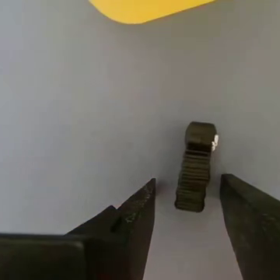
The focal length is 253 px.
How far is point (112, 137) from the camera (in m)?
0.108
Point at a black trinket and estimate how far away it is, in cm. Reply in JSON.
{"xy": [194, 167], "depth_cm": 9.8}
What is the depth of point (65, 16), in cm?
10.5
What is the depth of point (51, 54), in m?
0.106
